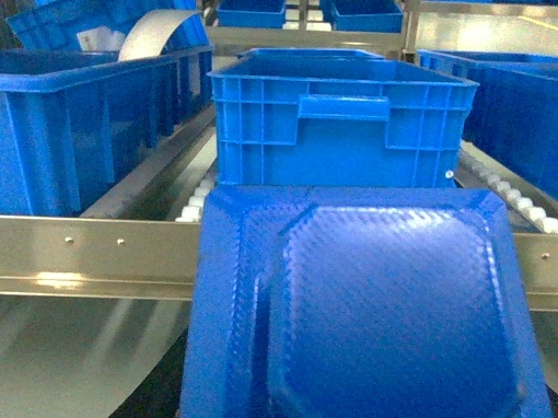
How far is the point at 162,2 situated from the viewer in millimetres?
922

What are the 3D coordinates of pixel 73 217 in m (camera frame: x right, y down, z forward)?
(-0.239, 0.010, 0.526)

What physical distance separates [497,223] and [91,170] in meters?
0.559

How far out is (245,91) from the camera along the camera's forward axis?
50.3 centimetres

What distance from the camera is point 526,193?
671mm

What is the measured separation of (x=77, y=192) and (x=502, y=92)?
698mm

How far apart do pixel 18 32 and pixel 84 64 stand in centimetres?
16.8

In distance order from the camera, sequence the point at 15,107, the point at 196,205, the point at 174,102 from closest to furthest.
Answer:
1. the point at 15,107
2. the point at 196,205
3. the point at 174,102

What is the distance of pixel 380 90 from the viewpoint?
49.4cm

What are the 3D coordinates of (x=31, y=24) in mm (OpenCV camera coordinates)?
(-494, -370, 900)

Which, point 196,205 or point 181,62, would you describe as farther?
point 181,62

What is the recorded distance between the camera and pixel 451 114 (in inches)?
20.06

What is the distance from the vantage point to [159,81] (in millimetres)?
796

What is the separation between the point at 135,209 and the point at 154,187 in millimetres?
69

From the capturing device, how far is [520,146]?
698 mm

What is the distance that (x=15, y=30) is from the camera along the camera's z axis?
0.904 m

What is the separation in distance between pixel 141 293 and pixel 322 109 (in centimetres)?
29.8

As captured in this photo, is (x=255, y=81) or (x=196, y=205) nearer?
(x=255, y=81)

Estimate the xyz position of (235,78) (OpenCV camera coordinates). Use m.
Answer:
(-0.048, -0.145, 0.492)

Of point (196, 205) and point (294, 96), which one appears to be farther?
point (196, 205)

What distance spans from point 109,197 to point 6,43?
0.770m

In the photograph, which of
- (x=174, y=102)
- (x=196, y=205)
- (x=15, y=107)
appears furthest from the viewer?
(x=174, y=102)

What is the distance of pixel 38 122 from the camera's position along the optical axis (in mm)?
454
